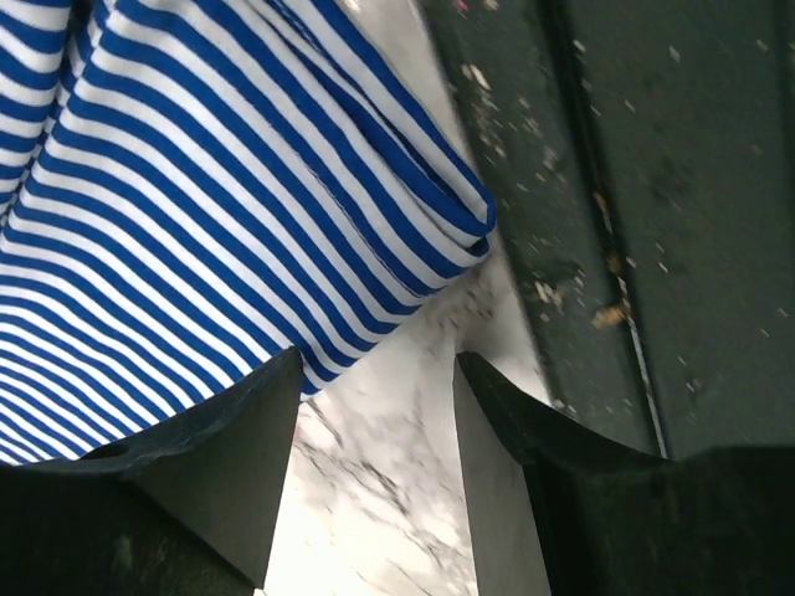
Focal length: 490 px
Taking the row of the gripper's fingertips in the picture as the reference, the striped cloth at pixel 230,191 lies above it.
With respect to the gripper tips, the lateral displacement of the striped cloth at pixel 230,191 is 4.0 centimeters left.
